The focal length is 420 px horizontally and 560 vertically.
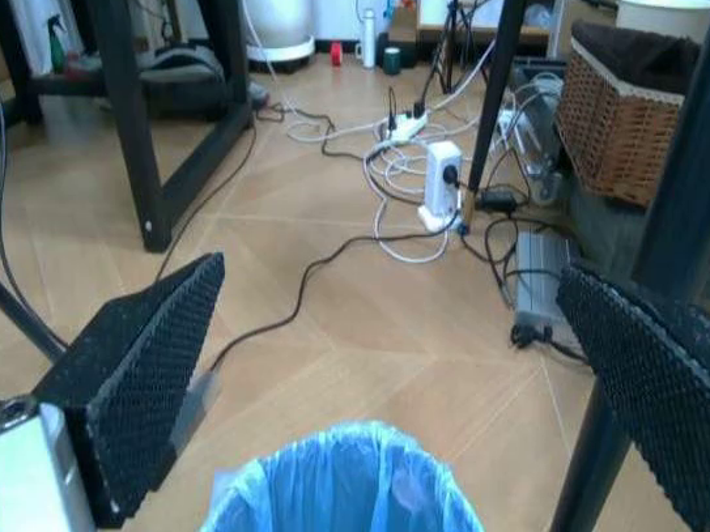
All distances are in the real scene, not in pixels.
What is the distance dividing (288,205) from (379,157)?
390 mm

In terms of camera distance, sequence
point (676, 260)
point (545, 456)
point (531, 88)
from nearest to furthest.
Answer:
point (676, 260) → point (545, 456) → point (531, 88)

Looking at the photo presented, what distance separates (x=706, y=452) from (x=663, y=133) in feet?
3.22

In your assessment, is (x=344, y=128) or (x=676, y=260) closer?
(x=676, y=260)

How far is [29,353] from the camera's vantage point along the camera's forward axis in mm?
821

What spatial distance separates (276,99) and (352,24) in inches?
31.95

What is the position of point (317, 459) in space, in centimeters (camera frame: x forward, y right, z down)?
(37.3, -3.3, 12.8)

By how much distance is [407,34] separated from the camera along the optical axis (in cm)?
218.0

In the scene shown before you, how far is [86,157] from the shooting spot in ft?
4.85

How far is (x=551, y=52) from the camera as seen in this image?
6.441 ft

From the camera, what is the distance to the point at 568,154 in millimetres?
1066

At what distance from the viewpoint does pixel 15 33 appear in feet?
5.29

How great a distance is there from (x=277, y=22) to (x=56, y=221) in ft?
4.27

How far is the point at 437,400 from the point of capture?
733mm

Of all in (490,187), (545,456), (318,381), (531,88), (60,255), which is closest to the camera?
(545,456)

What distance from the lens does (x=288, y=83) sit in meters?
2.09

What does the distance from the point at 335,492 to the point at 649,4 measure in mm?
1325

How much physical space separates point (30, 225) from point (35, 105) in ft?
2.58

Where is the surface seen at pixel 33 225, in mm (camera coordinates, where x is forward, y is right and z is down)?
(1164, -885, -84)

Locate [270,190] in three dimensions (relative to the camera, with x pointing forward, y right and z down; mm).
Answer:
(1288, -256, -172)

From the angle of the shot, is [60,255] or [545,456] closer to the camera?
[545,456]

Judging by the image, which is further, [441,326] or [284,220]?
[284,220]

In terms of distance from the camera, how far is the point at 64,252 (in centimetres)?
106.6
